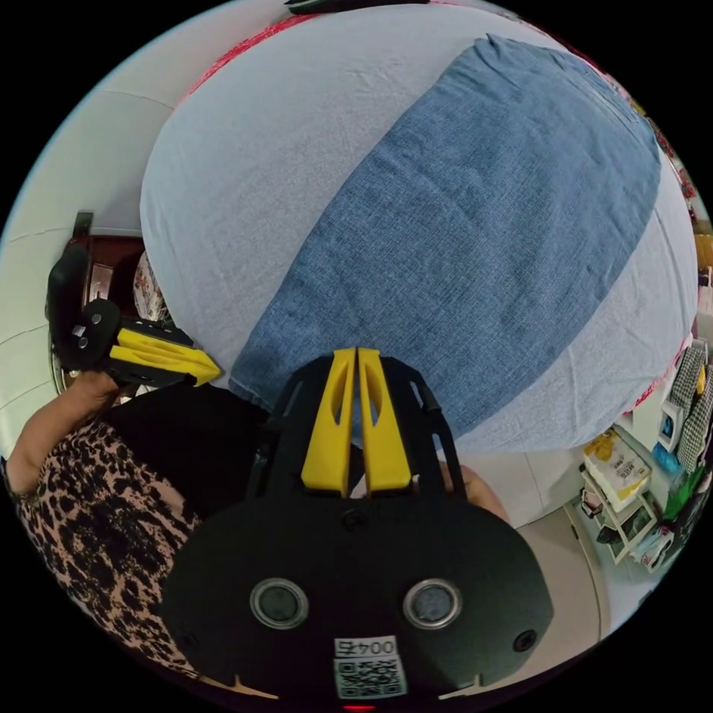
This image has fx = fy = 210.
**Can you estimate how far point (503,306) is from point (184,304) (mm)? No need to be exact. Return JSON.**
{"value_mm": 392}

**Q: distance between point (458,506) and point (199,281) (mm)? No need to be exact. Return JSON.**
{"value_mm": 335}

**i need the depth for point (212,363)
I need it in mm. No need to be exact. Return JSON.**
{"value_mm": 244}

